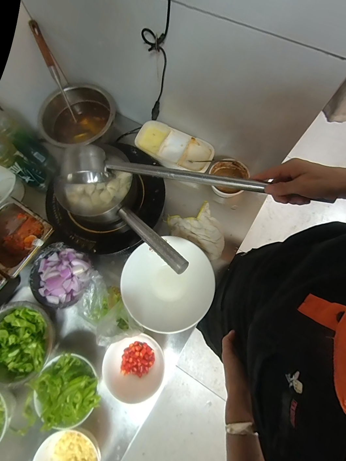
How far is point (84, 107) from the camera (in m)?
0.617
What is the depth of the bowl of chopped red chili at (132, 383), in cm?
50.8
